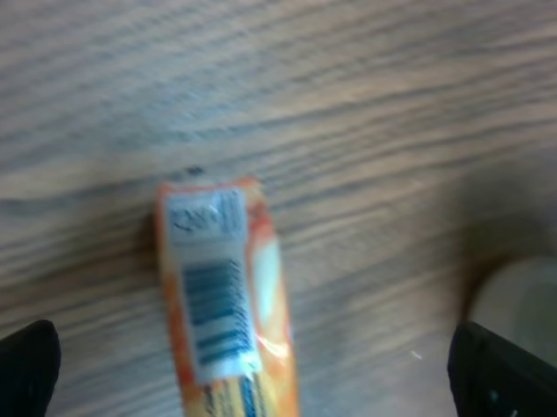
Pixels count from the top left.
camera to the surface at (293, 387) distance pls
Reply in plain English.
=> That's 9.1 cm.
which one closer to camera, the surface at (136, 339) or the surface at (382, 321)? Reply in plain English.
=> Going with the surface at (136, 339).
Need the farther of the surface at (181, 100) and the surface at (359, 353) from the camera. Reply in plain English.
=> The surface at (359, 353) sits farther back.
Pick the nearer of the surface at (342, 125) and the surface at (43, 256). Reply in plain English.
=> I'd say the surface at (43, 256).
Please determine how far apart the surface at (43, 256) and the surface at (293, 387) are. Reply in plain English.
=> roughly 9.0 cm
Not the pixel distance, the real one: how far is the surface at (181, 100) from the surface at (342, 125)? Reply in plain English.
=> The distance is about 6.3 cm.
